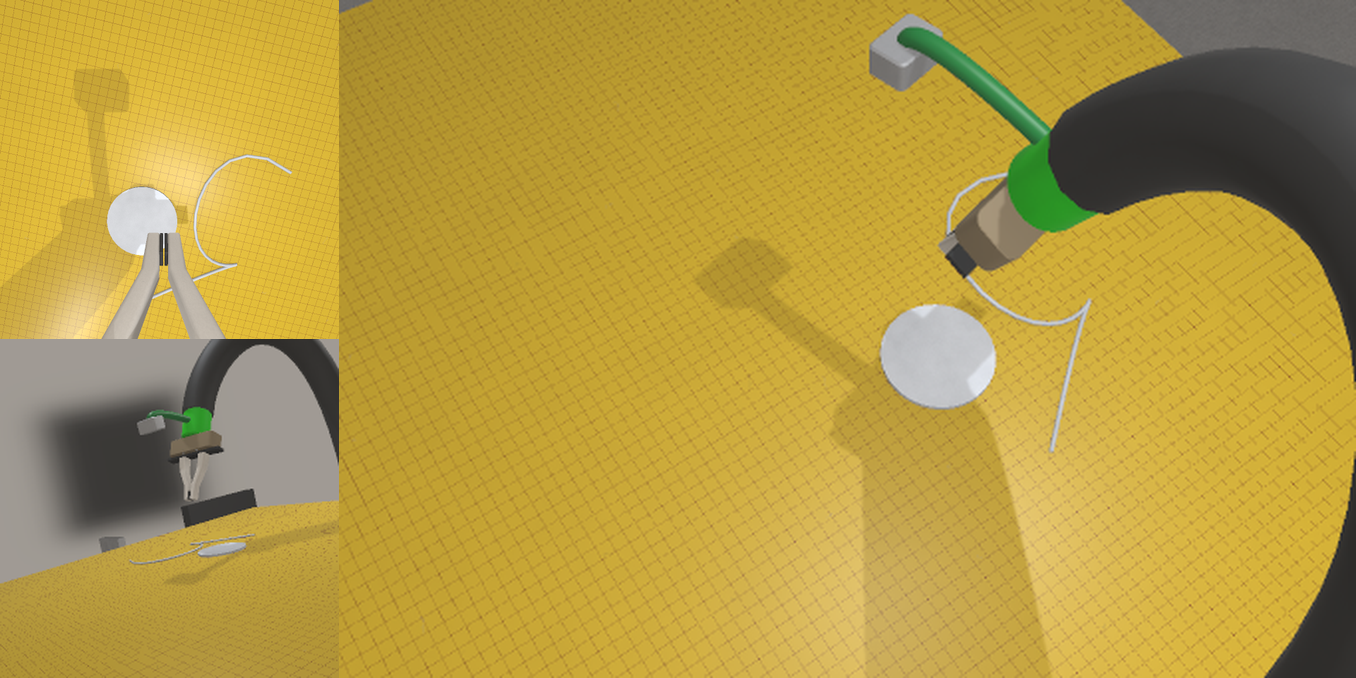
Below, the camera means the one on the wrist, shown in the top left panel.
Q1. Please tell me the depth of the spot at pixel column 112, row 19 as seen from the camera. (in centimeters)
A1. Approximately 22.1 cm

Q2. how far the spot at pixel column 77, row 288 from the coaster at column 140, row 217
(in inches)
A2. Approximately 5.4 in

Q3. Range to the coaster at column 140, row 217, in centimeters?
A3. Approximately 24.0 cm

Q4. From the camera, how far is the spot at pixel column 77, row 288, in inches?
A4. Approximately 9.8 in

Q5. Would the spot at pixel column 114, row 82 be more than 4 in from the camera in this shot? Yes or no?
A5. Yes

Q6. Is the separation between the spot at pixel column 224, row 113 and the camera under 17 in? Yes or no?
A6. Yes

